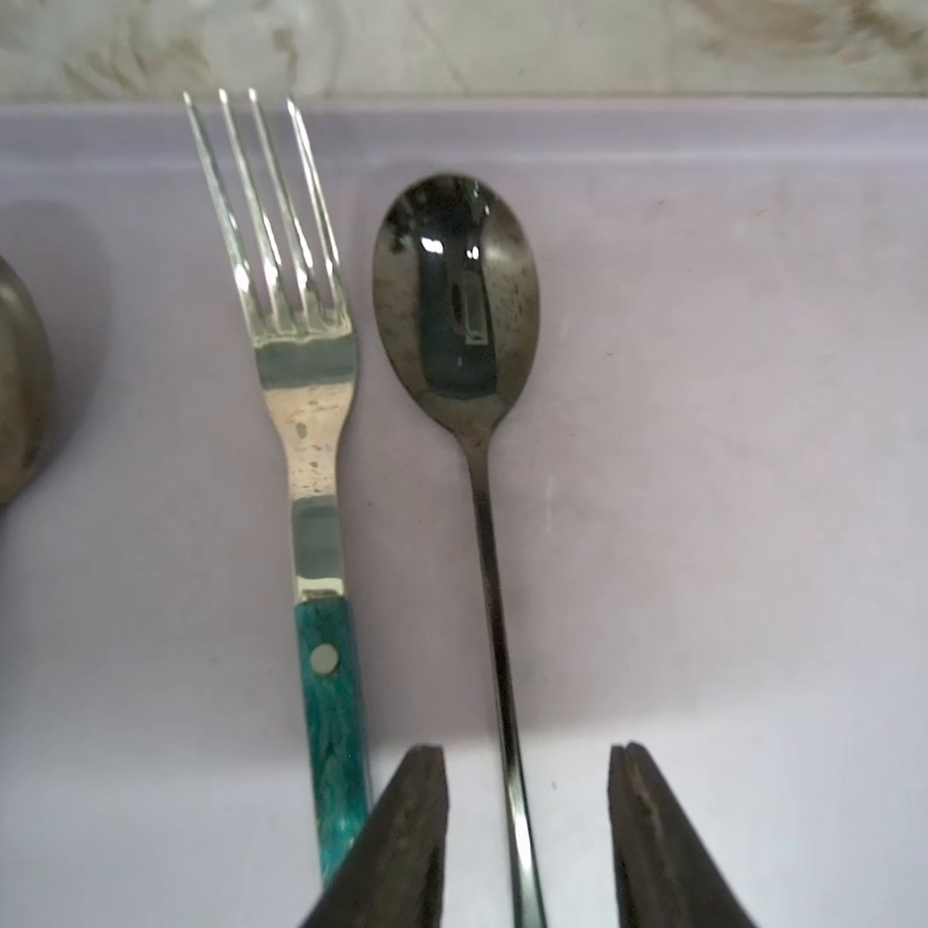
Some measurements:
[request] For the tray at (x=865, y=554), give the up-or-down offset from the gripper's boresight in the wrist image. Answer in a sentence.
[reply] To line the gripper up with the tray in its own frame, it must move 0.3cm up.
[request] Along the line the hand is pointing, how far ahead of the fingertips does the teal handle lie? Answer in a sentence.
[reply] In the pointing direction, the distance still to close between the jaws and the teal handle is 3.2cm.
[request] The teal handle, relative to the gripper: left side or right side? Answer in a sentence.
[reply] The teal handle is positioned to the gripper's left.
